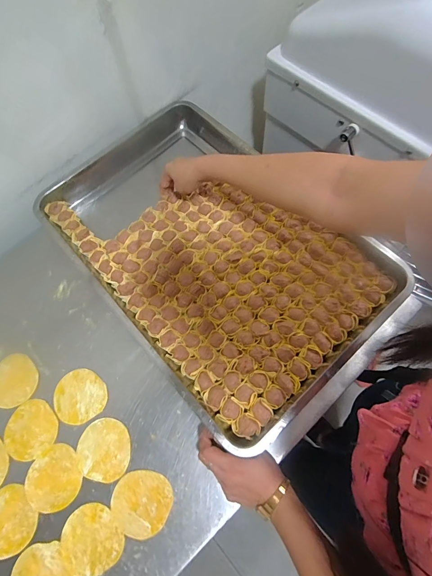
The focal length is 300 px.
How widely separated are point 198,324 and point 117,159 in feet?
1.389

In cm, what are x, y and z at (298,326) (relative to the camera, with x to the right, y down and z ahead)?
(12.9, 6.0, 47.3)

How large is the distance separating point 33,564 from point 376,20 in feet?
3.069

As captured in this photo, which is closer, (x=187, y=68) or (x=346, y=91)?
(x=346, y=91)

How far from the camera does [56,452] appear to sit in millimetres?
452

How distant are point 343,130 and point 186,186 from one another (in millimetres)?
354

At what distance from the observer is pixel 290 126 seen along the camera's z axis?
712mm

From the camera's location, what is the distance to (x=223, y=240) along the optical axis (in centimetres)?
53.5

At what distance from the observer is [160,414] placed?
467 millimetres

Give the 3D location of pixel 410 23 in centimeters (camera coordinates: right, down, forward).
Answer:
(28.8, -39.2, 44.6)

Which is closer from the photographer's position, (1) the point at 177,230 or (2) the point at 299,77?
(1) the point at 177,230

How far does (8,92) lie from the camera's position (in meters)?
0.496

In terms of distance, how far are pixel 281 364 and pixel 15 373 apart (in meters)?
0.439

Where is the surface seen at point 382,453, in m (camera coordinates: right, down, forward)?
(0.188, 0.187, 0.339)

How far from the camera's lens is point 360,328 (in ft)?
1.529

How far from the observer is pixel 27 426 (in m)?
0.468

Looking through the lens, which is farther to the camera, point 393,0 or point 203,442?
point 393,0

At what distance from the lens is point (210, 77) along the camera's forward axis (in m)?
0.666

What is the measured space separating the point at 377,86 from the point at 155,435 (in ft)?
2.217

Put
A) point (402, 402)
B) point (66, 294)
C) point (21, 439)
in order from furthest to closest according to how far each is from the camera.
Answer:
point (66, 294) > point (21, 439) > point (402, 402)

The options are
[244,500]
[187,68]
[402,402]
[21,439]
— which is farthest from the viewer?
[187,68]

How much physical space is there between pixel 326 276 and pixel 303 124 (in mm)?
394

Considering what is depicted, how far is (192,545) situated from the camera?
15.97 inches
